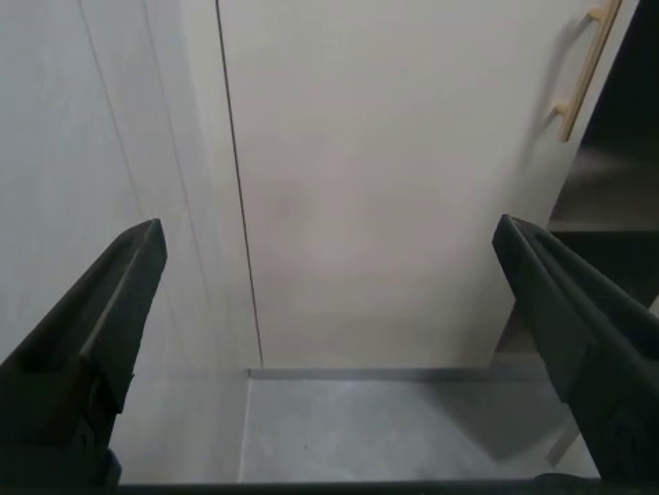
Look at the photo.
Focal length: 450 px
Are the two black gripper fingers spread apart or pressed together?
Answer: Spread apart
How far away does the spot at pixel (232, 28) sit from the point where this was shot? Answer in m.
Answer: 0.395 m.
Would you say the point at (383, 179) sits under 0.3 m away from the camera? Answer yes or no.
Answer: No.
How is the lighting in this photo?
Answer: The scene is dimly lit, with the area at the right in deep shadow.
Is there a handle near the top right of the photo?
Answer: Yes, there is.
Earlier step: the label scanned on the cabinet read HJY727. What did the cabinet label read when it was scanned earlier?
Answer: HJY727
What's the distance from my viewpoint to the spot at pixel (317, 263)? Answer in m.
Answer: 0.593 m.
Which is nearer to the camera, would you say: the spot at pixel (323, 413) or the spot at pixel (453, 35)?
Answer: The spot at pixel (453, 35).
